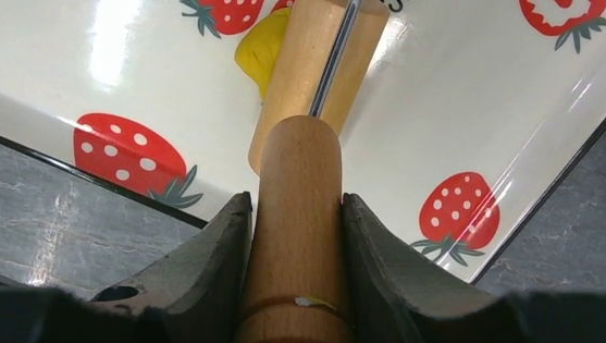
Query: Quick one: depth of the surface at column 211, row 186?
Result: 0.283 m.
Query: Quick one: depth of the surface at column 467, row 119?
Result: 0.260 m.
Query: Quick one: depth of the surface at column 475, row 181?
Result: 0.278 m.
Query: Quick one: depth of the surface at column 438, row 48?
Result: 0.241 m.
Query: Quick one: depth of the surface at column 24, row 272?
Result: 0.324 m.
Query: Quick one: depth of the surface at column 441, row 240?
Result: 0.298 m.
